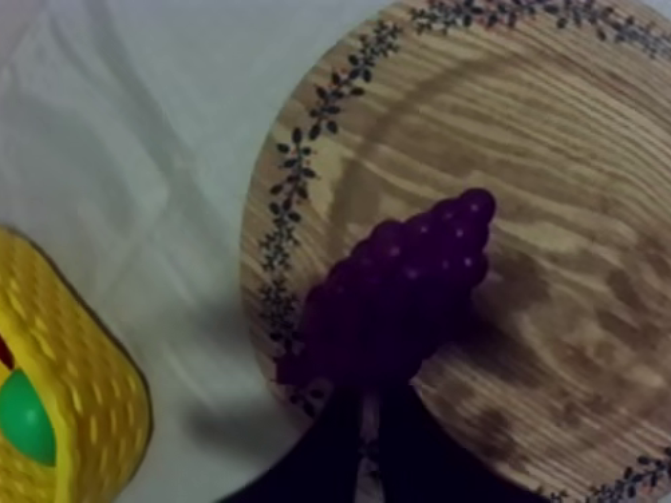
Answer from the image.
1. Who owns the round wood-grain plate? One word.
Unknown
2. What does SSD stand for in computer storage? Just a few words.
Solid-state drive
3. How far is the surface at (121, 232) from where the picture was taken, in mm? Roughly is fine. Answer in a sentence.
The range from the camera to the surface at (121, 232) is 355 mm.
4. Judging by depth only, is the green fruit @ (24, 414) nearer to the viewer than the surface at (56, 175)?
Yes
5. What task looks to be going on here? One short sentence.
The gripper seems to be moving toy grapes onto or off the plate.
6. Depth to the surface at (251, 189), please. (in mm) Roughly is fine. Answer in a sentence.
In camera coordinates, the surface at (251, 189) has a depth of 316 mm.
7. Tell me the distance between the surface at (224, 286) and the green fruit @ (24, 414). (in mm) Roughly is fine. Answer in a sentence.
The 3D distance between the surface at (224, 286) and the green fruit @ (24, 414) comes to 175 mm.
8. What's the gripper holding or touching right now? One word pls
Grapes
